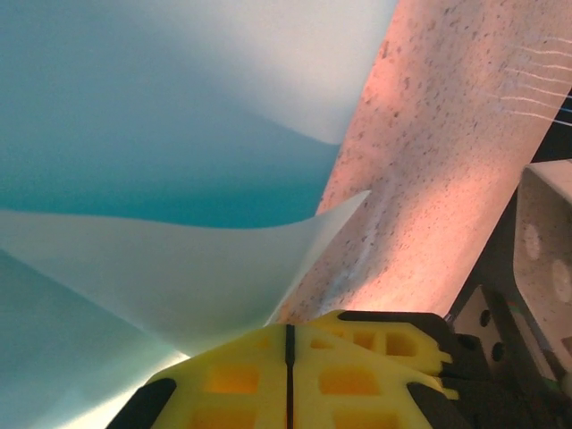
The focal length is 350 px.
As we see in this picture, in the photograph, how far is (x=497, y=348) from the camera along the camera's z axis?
4.51 inches

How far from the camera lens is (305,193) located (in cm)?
10.1

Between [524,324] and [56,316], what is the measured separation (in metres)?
0.139

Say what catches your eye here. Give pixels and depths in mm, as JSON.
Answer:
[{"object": "desk", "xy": [430, 179], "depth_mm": 184}]

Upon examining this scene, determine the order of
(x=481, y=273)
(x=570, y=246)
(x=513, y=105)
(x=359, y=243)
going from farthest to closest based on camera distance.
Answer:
1. (x=481, y=273)
2. (x=513, y=105)
3. (x=359, y=243)
4. (x=570, y=246)

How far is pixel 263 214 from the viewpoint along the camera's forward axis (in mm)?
91

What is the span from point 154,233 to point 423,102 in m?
0.113

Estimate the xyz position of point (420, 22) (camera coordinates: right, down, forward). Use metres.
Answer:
(0.041, -0.059, 0.106)

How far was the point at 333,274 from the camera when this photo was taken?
5.70 inches

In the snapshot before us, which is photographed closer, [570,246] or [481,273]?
[570,246]

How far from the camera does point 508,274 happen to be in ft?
1.805

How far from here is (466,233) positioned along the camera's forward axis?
0.357 metres

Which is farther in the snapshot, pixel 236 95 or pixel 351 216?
pixel 351 216

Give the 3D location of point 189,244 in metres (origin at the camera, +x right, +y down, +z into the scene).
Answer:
(-0.021, 0.007, 0.075)

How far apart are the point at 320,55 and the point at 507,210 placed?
0.563 meters

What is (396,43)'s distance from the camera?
3.99 inches

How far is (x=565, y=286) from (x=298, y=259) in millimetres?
73

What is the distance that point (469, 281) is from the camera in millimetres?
586
